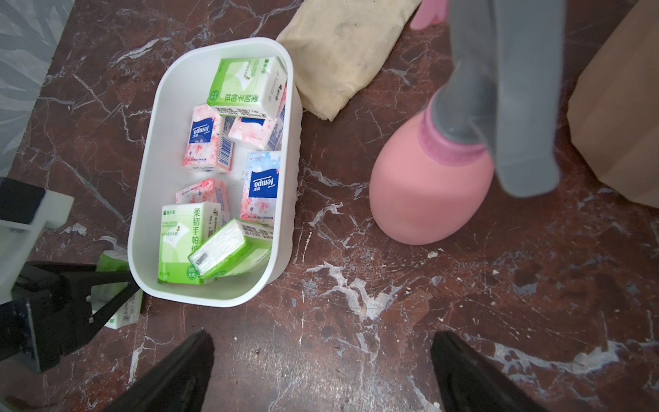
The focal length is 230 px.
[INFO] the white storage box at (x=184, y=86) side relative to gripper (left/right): left
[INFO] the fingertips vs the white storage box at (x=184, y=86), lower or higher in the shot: lower
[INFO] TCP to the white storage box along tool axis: 24.6 cm
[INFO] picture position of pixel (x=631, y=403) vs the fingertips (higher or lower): lower
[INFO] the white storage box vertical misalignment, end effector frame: up 8.5 cm
